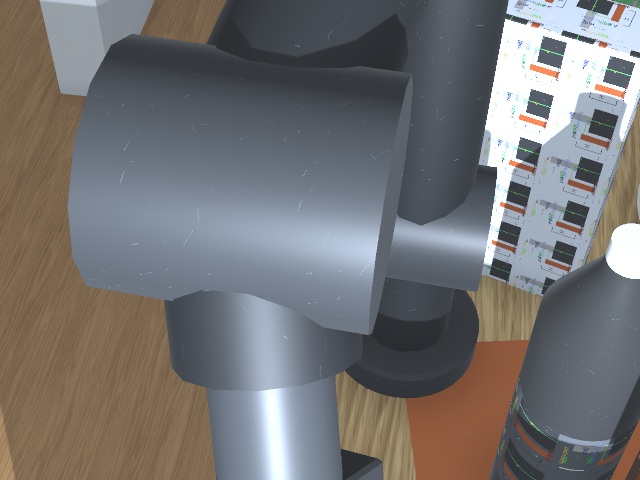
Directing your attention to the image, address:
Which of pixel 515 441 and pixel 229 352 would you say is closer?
pixel 229 352

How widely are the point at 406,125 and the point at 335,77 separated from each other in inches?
1.95

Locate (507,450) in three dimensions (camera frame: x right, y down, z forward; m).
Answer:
(0.142, 0.159, 0.773)

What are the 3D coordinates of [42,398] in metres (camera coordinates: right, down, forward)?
(-0.463, 0.265, 1.709)

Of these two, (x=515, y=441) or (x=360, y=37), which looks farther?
(x=515, y=441)

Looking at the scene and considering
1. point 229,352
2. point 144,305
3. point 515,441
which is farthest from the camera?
point 144,305

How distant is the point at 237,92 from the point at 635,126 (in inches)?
34.22

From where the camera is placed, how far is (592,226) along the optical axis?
883mm

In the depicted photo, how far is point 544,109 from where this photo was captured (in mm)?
819

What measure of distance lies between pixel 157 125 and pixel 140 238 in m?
0.040

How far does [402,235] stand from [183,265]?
424mm

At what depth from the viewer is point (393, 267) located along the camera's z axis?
79.0 cm

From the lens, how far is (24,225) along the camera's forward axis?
1.962m

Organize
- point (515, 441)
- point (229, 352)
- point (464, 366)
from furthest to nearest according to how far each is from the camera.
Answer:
point (464, 366), point (515, 441), point (229, 352)

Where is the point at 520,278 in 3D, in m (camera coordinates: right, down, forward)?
(0.190, 0.037, 0.970)

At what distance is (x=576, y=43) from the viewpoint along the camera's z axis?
2.504 ft

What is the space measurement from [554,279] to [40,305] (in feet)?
3.754

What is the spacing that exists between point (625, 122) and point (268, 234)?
1.705 feet

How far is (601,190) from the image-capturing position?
85.1 cm

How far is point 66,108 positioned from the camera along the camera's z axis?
7.163 feet

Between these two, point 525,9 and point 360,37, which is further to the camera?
point 525,9

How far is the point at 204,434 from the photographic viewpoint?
1669 millimetres

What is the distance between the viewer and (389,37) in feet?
1.297
